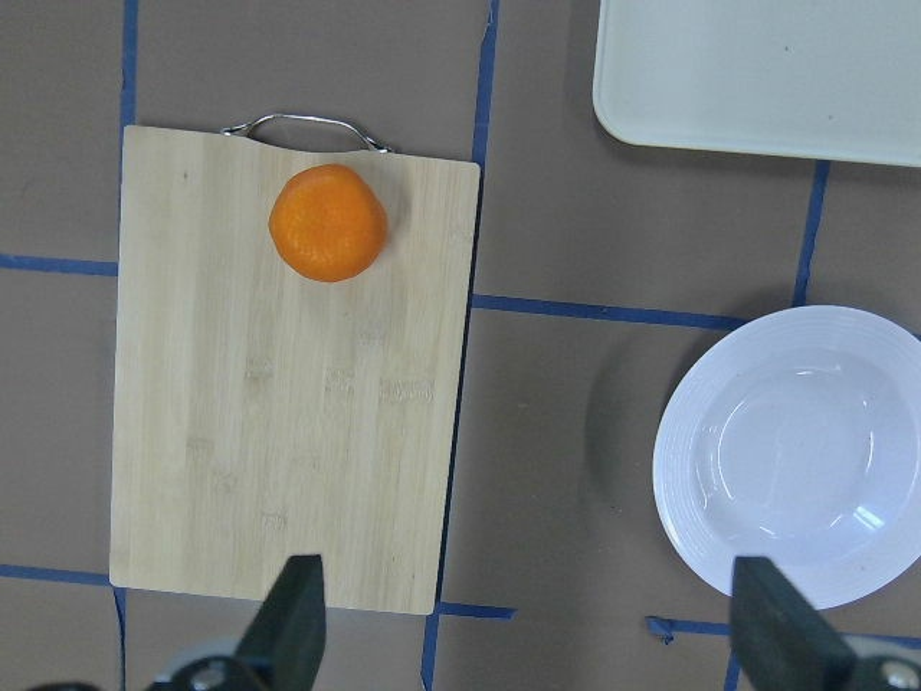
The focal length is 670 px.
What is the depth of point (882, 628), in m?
0.53
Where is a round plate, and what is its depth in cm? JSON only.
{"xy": [787, 442], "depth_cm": 49.3}
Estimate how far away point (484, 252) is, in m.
0.48
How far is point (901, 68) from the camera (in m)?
0.46
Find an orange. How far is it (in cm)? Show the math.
Position in the image: (327, 219)
Edge pixels: (286, 182), (369, 266)
Apparent span = √((369 - 286)² + (266 - 182)²) = 118 px
Actual span ≈ 6.9 cm
Distance from the camera = focal length × actual span / apparent span = 670 × 6.9 / 118 = 39.2 cm
